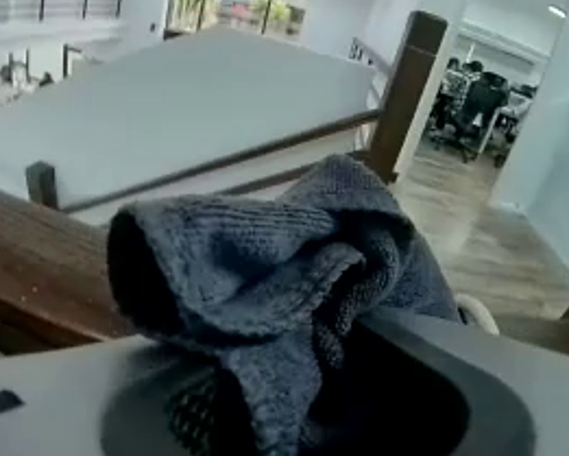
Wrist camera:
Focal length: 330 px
[INFO] the thick brown newel post at pixel [406, 94] z-depth (cm): 133
[INFO] the spot at pixel [114, 81] z-depth (cm): 172
[INFO] the spot at pixel [66, 132] z-depth (cm): 196
[INFO] the spot at pixel [188, 62] z-depth (cm): 157
[INFO] the spot at pixel [64, 88] z-depth (cm): 180
[INFO] the spot at pixel [517, 175] z-depth (cm): 265
